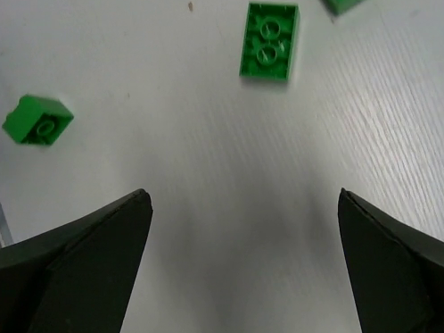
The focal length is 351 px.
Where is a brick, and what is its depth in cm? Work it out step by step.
Position in the image: (38, 119)
Opposite edges: (19, 143), (54, 99)
Size in the image = sqrt((54 - 19)^2 + (143 - 99)^2) = 56 px
Real size ≈ 4.2 cm
Depth = focal length * real size / size in the image = 351 * 4.2 / 56 = 26.3 cm
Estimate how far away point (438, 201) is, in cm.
22.1
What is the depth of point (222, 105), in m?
0.25
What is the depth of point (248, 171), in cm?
24.5
